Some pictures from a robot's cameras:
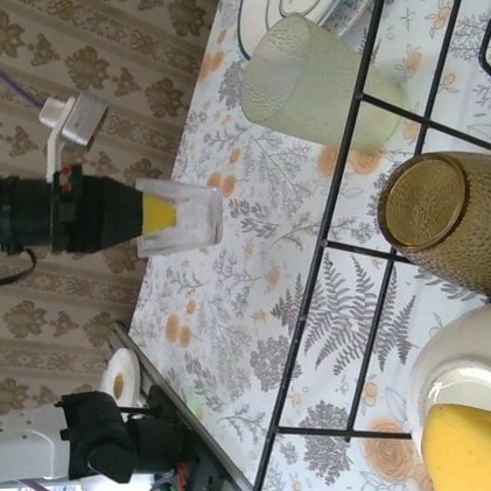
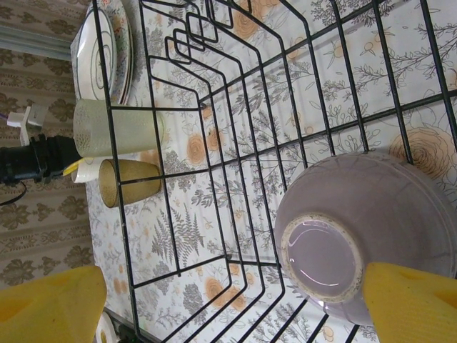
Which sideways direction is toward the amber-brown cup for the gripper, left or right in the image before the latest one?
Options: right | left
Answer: right
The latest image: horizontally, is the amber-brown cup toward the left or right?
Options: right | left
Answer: left
